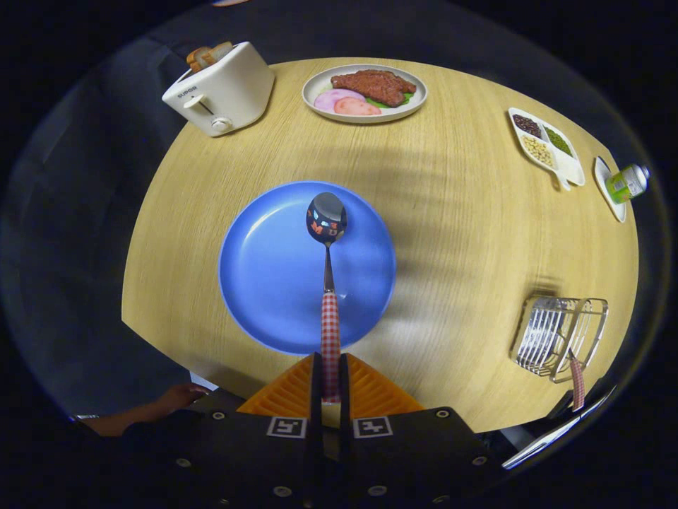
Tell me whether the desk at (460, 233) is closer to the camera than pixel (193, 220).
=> yes
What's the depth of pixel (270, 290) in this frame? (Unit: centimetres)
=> approximately 26.1 cm
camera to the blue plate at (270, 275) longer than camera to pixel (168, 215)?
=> no
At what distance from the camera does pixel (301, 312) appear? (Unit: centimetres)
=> approximately 24.9 cm
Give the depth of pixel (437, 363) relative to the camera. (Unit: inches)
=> approximately 8.8 in
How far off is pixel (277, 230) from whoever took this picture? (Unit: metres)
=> approximately 0.271 m
